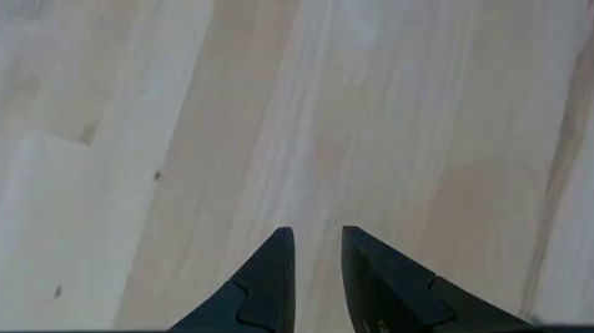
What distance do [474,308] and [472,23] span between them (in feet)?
0.597

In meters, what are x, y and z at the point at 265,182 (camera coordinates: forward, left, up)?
(0.208, 0.017, -0.008)

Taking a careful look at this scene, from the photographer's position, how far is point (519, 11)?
205 millimetres

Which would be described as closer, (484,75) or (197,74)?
(484,75)

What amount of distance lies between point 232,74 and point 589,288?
19.8 cm

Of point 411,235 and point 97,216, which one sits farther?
point 97,216

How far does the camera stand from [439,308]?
64mm

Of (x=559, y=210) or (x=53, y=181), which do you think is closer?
(x=559, y=210)

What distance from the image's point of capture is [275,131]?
21.2cm

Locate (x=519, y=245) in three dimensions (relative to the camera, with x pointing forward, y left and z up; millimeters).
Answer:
(189, -101, -36)

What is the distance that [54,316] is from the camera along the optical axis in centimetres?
21.2

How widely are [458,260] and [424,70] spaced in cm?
9.4

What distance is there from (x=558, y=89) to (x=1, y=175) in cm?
30.4

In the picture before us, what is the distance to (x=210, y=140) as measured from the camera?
8.49 inches

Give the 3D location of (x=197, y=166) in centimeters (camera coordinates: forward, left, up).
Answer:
(21.4, 5.3, 0.0)

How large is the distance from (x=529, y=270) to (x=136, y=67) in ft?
0.745

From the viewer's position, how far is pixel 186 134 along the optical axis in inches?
8.59

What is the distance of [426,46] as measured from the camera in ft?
0.685

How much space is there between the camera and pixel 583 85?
196 mm

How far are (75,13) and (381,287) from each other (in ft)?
0.828

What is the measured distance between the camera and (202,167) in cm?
21.4
